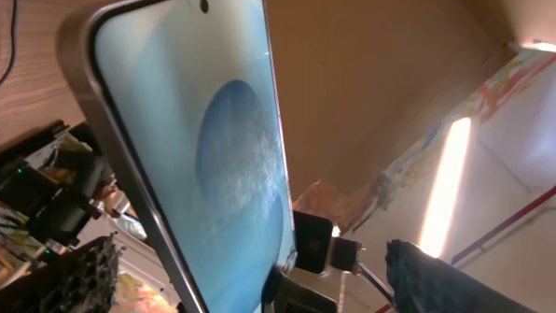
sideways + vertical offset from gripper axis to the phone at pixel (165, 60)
Move the gripper 22 mm to the left and 58 mm up.
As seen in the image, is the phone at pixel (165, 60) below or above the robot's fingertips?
In the image, the phone at pixel (165, 60) is above the robot's fingertips.
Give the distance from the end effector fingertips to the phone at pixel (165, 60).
Close to 63 mm.
